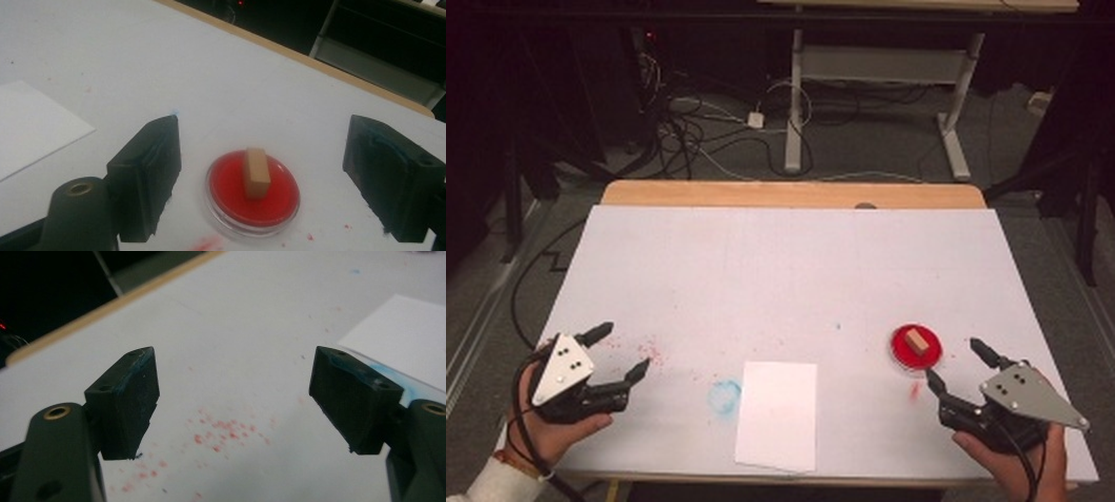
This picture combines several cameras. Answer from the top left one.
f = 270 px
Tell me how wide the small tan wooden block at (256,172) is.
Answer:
1.7 centimetres
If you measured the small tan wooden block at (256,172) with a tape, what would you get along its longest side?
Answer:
4.0 centimetres
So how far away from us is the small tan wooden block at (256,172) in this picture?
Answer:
20.0 centimetres
